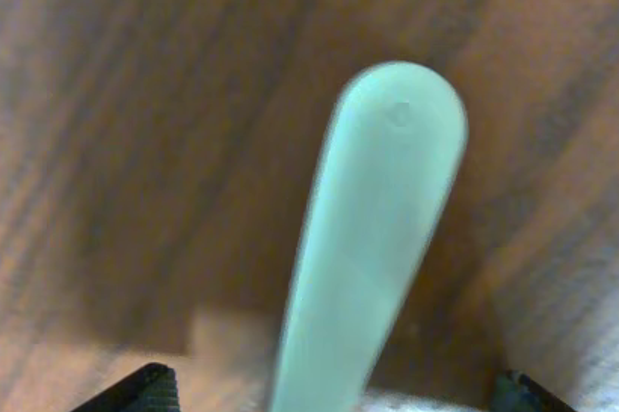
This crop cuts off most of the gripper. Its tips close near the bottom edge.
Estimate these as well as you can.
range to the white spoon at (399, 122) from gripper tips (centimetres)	5.5
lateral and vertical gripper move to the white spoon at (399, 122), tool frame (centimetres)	right 1.2, then up 5.2
